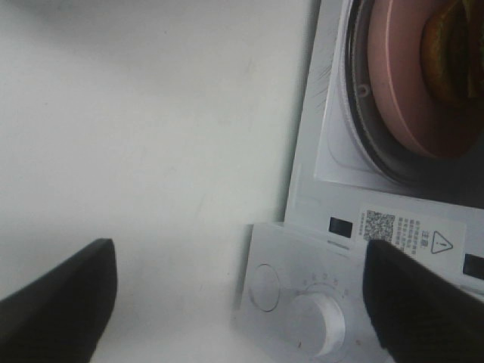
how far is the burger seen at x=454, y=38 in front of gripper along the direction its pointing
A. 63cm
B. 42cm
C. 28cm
C. 28cm

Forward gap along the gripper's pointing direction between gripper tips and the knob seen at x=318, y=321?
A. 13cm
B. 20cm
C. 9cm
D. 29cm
C. 9cm

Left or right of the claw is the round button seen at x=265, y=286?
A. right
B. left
A. right

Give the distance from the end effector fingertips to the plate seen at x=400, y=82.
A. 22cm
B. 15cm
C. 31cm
C. 31cm

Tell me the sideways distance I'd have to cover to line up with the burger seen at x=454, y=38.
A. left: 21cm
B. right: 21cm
B. right: 21cm

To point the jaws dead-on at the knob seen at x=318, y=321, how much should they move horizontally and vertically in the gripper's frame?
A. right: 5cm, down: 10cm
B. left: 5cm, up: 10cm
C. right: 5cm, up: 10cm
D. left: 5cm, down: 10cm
A. right: 5cm, down: 10cm

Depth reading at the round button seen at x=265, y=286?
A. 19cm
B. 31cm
B. 31cm

